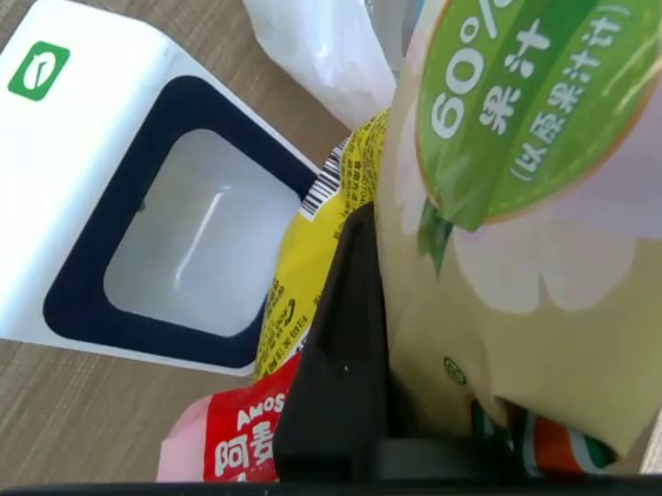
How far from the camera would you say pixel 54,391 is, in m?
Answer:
around 0.194m
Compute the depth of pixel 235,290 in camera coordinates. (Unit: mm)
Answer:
around 171mm
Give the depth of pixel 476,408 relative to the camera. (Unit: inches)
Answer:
around 2.6in
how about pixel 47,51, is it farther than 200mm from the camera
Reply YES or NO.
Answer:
NO
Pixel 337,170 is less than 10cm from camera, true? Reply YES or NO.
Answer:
NO
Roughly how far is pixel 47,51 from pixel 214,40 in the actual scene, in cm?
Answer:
around 7.9cm
